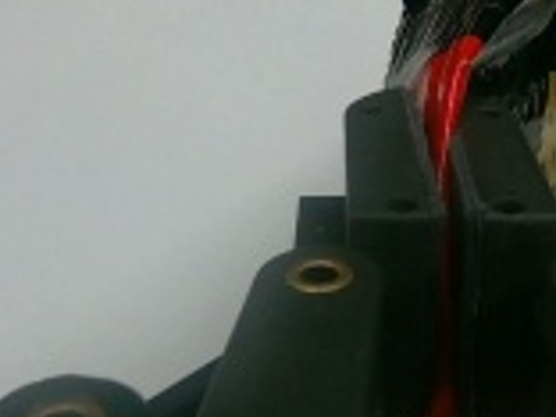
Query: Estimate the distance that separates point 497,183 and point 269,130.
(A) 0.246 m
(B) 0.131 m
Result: (A)
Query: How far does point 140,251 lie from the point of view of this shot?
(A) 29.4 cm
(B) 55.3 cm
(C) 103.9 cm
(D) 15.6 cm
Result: (A)
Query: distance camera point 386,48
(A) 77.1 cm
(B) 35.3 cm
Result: (B)
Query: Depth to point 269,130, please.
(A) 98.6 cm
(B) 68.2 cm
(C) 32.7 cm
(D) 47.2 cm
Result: (C)
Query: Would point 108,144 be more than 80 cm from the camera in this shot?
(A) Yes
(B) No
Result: (B)
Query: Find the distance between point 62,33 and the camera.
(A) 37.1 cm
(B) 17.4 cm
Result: (A)
